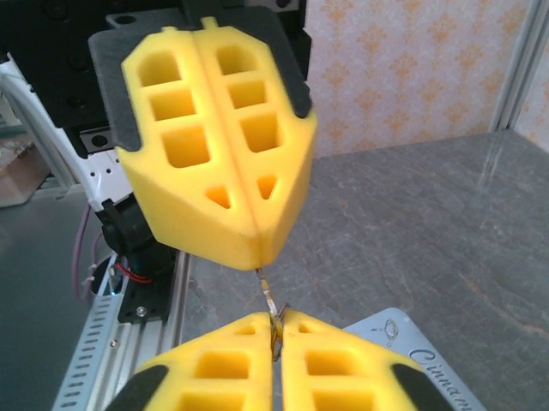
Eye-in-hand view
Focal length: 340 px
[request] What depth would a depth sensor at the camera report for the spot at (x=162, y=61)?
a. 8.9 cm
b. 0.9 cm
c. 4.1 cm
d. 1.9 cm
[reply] a. 8.9 cm
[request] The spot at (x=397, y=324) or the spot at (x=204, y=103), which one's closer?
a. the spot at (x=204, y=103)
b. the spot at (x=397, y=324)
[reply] a. the spot at (x=204, y=103)
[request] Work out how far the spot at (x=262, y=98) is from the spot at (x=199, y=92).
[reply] 1.8 cm.
